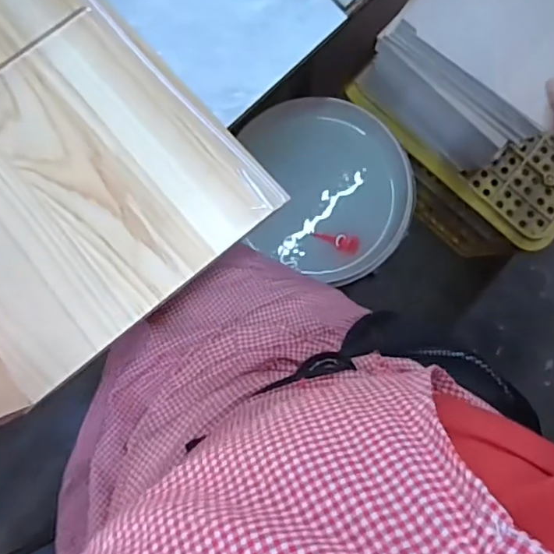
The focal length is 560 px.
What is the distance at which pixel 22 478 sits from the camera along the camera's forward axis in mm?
1073

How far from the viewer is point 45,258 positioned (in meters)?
0.416

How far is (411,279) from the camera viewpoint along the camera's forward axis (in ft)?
3.634

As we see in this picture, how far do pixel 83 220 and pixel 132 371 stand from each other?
7.05 inches

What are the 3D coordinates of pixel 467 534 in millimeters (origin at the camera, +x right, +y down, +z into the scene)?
(59, 78, 176)

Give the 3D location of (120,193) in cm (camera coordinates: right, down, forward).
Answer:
(-10.9, -6.2, 41.2)

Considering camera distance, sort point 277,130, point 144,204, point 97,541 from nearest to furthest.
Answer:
1. point 97,541
2. point 144,204
3. point 277,130

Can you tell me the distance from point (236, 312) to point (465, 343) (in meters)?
0.705

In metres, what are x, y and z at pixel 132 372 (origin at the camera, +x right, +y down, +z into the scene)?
(-0.126, 0.082, 0.541)

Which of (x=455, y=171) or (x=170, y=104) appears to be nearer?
(x=170, y=104)

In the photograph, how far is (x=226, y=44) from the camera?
0.423 m

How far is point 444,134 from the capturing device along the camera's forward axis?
69.9 centimetres

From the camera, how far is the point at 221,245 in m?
0.409

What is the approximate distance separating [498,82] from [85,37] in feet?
1.279

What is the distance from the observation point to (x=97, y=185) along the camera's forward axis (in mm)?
413

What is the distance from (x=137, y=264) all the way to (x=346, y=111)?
0.459m

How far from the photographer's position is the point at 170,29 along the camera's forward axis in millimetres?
421

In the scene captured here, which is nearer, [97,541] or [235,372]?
[97,541]

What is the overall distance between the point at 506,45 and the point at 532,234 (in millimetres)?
354

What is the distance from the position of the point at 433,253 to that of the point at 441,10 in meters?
0.636

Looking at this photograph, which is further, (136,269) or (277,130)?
(277,130)

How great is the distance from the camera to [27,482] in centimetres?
107.6

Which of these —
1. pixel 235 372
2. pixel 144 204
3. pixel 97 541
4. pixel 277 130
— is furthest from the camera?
pixel 277 130
